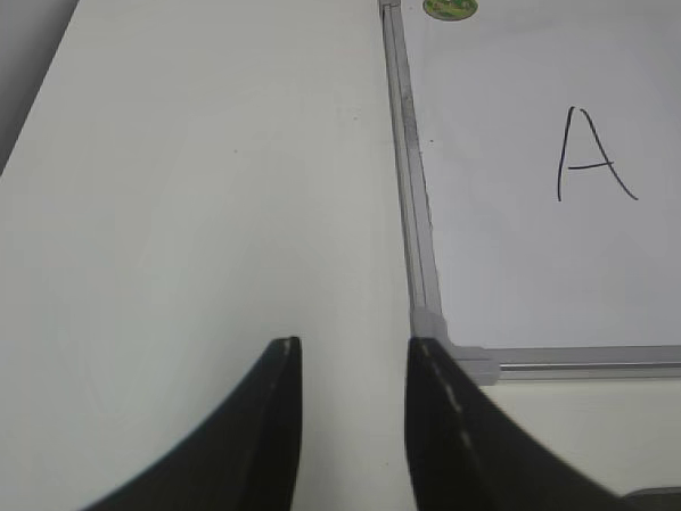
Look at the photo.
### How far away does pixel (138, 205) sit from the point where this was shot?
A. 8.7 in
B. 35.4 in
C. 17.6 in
C.

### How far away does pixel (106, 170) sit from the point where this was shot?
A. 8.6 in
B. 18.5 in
B.

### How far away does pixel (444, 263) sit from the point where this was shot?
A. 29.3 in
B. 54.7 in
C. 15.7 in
C.

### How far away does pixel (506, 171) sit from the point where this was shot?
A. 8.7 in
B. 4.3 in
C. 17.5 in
C.

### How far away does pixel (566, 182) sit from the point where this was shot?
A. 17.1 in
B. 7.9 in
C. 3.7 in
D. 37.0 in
A.

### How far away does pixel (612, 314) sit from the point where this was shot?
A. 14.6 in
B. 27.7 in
A.

